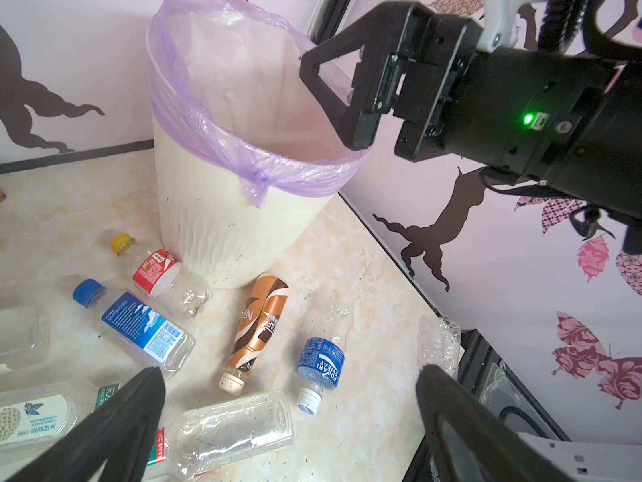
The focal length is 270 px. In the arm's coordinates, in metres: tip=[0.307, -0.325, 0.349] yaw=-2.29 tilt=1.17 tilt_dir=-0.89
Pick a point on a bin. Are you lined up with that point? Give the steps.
Bin: at (232, 233)
Spot straight below the gripper: (188, 439)
Offset right in the image ≈ -0.004 m
Offset up in the image ≈ 0.173 m
Image right, in the arm's axes = (cos(yaw), sin(yaw)) = (cos(-2.29), sin(-2.29)) = (-0.659, -0.752)
Image up, in the arm's axes = (-sin(yaw), cos(yaw)) = (0.752, -0.659)
Move = offset right · image right + offset up · image up = -0.004 · (-0.659, -0.752) + 0.173 · (0.752, -0.659) = (0.133, -0.111) m
Goal = tip + move = (0.307, -0.325) + (0.133, -0.111) = (0.440, -0.436) m
Distance to move = √(0.133² + (-0.111)²) = 0.173 m
Lined up (within 0.02 m)? 0.173 ≥ 0.02, so no
